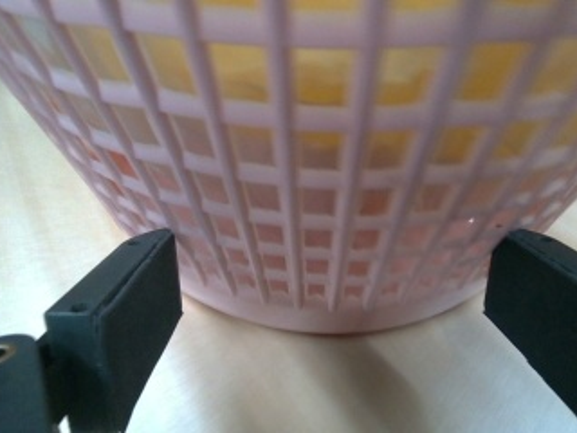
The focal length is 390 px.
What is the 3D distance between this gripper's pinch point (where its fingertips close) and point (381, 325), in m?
0.037

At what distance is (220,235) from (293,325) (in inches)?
2.27

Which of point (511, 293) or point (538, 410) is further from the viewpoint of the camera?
point (538, 410)

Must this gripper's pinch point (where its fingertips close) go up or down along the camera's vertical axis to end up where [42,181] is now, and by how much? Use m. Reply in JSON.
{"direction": "up", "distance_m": 0.026}

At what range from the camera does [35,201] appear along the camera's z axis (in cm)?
18.1

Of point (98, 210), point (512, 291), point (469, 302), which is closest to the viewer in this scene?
point (512, 291)

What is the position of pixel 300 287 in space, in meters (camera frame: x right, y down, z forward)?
(0.003, 0.016, 0.091)

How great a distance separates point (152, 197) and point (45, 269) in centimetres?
10.5

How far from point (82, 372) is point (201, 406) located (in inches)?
2.63

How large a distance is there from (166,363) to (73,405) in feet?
0.223

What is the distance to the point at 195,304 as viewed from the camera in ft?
0.462

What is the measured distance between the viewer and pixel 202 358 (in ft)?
0.425

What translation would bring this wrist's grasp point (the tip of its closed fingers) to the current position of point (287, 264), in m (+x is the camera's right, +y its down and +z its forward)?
(-0.011, 0.002, -0.029)

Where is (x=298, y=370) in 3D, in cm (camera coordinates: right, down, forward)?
(0.3, 5.0, 12.6)

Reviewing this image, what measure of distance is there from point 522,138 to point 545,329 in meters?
0.039

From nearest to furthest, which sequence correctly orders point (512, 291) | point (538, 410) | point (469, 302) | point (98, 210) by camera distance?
point (512, 291), point (538, 410), point (469, 302), point (98, 210)

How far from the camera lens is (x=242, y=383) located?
0.407 ft

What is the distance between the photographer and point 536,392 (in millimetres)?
118

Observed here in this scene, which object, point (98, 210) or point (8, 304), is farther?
point (98, 210)

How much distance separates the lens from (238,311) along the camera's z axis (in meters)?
0.127

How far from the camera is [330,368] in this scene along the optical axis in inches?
4.95

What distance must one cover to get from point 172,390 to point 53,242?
8.6 centimetres

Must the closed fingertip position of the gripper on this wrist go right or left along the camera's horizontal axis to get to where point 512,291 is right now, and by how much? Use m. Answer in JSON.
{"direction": "right", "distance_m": 0.038}

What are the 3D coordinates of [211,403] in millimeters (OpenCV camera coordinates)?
(-24, 58, 120)

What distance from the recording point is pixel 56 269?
0.508ft

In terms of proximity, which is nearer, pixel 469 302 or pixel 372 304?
pixel 372 304

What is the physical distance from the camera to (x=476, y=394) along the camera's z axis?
119 millimetres
